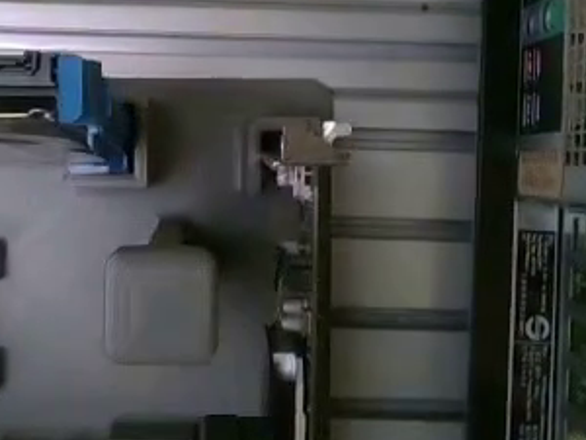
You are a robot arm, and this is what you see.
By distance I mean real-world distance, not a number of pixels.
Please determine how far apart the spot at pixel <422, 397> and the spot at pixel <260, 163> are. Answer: 132 mm
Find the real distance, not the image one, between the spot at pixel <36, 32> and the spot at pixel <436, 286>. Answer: 208 mm
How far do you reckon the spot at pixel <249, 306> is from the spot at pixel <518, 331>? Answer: 111 mm
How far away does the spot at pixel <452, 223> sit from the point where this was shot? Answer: 349 mm
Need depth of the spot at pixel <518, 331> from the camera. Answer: 337 mm
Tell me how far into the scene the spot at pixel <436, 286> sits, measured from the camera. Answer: 350 mm
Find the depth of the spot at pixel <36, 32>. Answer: 322 mm
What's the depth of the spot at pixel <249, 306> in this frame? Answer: 335 mm
